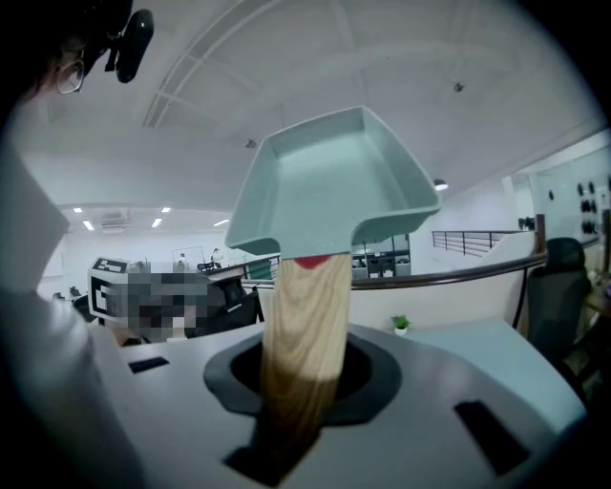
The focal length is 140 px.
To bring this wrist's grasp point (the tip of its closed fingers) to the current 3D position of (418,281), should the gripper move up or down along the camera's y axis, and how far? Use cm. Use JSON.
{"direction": "down", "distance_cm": 12.8}

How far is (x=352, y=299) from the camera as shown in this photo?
760 millimetres

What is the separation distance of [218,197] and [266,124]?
64.37 inches

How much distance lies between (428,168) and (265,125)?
517.7 cm

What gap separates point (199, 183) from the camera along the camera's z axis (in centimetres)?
206.0

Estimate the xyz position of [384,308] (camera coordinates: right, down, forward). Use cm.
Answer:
(41.4, 33.1, 68.9)

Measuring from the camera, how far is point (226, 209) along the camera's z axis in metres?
2.611

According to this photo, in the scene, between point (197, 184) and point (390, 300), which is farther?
point (197, 184)

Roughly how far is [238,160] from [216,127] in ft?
2.797

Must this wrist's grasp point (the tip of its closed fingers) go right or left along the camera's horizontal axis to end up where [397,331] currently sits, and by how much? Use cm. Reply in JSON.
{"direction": "right", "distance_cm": 47.2}

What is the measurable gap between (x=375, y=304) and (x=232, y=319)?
80.2 cm

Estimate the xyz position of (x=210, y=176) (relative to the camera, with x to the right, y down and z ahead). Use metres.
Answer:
(-1.782, -1.297, 2.228)

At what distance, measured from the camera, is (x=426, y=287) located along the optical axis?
59.5cm

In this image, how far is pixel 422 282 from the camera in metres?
0.616

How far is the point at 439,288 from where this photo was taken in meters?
0.564

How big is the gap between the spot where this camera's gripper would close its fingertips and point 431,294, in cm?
82.1

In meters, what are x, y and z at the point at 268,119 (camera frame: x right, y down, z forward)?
(-0.680, -2.249, 2.041)

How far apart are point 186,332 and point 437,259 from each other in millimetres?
7792

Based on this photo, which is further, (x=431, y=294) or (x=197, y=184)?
(x=197, y=184)

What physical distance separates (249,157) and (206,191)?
1.385 meters

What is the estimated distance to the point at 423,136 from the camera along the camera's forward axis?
242.1 cm

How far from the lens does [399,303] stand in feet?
2.149

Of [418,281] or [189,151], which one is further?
[189,151]

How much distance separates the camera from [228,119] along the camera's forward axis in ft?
5.935

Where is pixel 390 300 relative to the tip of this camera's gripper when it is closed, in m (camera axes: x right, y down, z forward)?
(0.448, 0.231, 0.567)
